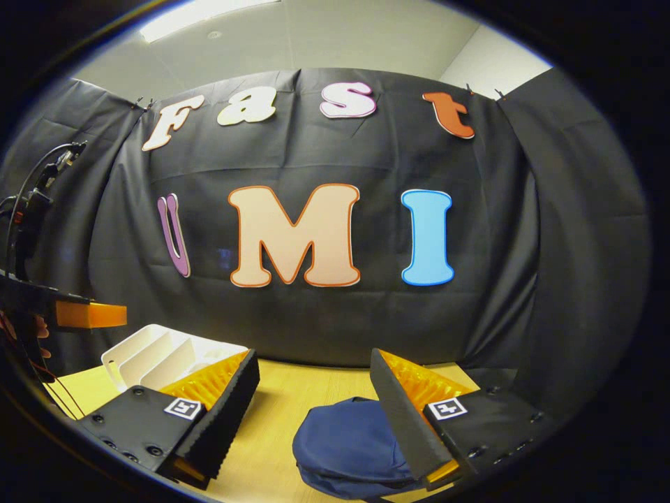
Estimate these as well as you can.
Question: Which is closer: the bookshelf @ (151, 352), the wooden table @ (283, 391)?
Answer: The bookshelf.

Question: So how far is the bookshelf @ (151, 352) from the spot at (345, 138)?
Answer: About 79.9 centimeters.

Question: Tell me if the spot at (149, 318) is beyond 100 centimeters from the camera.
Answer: No.

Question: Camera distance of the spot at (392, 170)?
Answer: About 52.3 centimeters.

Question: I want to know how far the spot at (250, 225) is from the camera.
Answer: About 54.1 centimeters.

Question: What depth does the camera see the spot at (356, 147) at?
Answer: About 53.1 centimeters.

